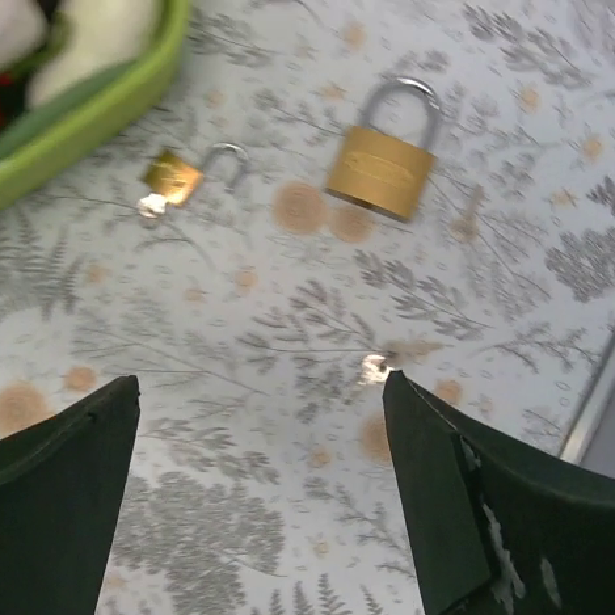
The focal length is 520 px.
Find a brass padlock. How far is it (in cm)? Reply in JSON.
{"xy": [380, 171], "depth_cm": 36.7}
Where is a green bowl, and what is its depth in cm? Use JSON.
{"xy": [96, 121], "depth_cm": 32.5}
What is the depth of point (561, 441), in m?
0.369
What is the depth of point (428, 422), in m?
0.111
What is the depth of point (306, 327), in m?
0.382
